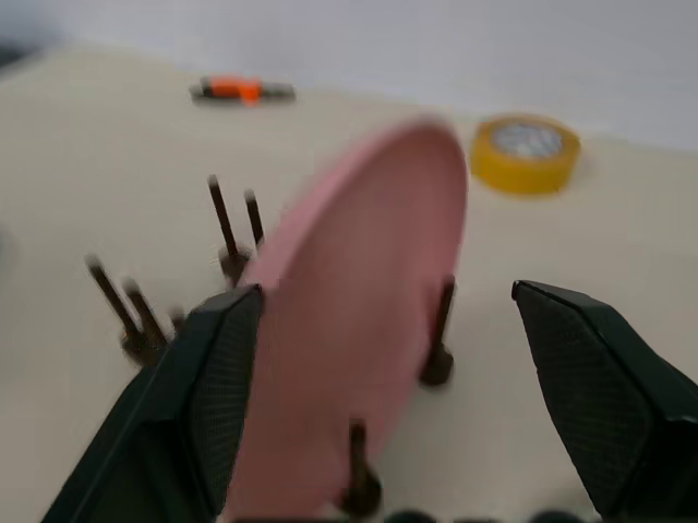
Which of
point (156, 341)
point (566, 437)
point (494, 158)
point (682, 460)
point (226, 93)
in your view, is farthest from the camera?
point (226, 93)

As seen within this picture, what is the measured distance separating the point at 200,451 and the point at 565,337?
69 mm

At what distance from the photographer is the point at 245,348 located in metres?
0.089

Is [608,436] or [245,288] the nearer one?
[608,436]

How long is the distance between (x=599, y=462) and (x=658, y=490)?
10 millimetres

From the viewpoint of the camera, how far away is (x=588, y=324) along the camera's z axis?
0.248 feet

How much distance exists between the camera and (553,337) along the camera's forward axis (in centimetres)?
8.9

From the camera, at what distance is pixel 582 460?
78 mm

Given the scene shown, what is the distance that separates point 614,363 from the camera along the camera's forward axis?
0.225ft

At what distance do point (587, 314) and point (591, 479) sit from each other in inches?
1.15

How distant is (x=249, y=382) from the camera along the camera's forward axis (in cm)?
9.2

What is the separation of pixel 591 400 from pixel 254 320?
0.068 meters

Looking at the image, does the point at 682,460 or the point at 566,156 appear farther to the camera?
the point at 566,156

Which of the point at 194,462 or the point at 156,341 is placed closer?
the point at 194,462

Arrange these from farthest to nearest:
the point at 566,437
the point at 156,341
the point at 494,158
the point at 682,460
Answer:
the point at 494,158 > the point at 156,341 > the point at 566,437 > the point at 682,460

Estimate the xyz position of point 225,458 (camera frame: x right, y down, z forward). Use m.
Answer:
(-0.021, 0.034, 0.075)

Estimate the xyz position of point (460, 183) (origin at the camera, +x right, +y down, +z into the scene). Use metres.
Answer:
(0.058, -0.039, 0.214)

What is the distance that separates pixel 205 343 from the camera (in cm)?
7.1

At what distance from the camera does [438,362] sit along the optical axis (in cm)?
27.3

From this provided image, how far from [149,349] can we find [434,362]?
7.54 inches

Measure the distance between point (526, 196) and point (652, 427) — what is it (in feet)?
1.369

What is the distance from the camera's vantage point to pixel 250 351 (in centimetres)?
9.3

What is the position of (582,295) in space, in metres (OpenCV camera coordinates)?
(0.049, 0.007, 0.088)
